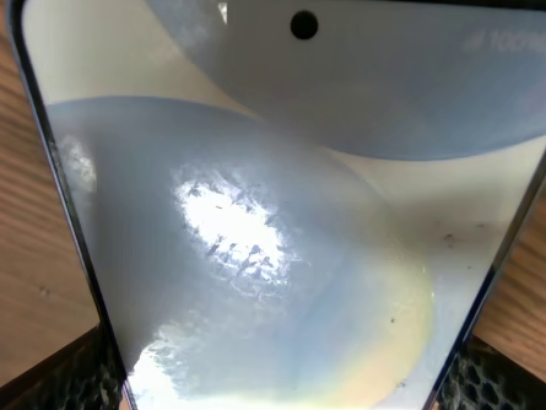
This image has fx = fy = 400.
[INFO] the spot at (351,381) depth value: 9.0 cm
[INFO] measured distance the phone at (287,206) to the spot at (200,249): 1.9 cm
[INFO] spatial distance the spot at (10,322) to the spot at (336,140): 11.7 cm
[INFO] lens-to-phone at (287,206) distance: 6.8 cm
